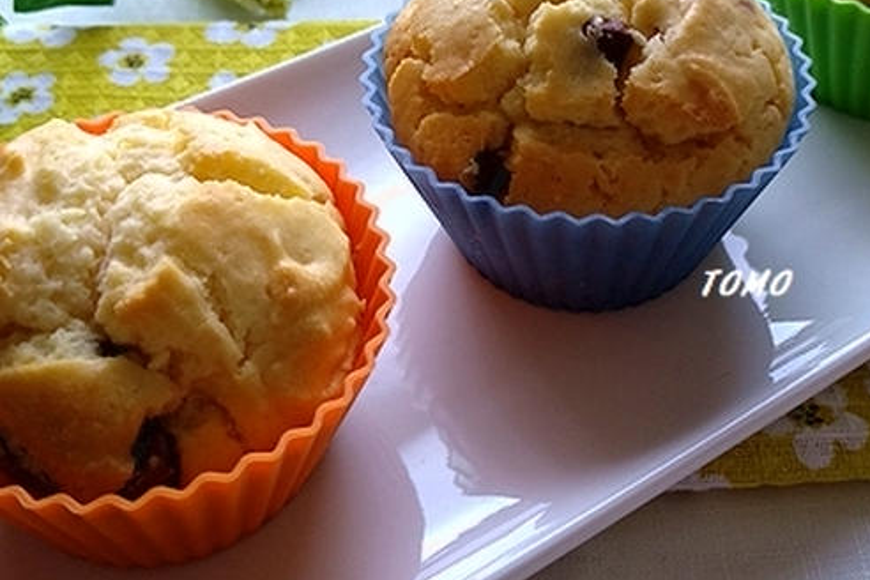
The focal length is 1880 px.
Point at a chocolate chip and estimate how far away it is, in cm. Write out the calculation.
Location: (152, 458)
Edges: (140, 496), (163, 423)
Size in the image = √((163 − 140)² + (496 − 423)²) = 77 px
True size ≈ 1.1 cm
Depth = focal length × true size ÷ size in the image = 1880 × 1.1 ÷ 77 = 26.9 cm
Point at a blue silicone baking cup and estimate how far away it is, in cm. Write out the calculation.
Location: (595, 237)
Edges: (428, 206), (740, 216)
Size in the image = √((740 − 428)² + (216 − 206)²) = 312 px
True size ≈ 5.0 cm
Depth = focal length × true size ÷ size in the image = 1880 × 5.0 ÷ 312 = 30.1 cm
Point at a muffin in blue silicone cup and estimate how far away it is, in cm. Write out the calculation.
Location: (586, 105)
Edges: (363, 83), (808, 122)
Size in the image = √((808 − 363)² + (122 − 83)²) = 447 px
True size ≈ 7.2 cm
Depth = focal length × true size ÷ size in the image = 1880 × 7.2 ÷ 447 = 30.3 cm
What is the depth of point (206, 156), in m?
0.28
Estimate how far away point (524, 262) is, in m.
0.30
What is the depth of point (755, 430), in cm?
29.1
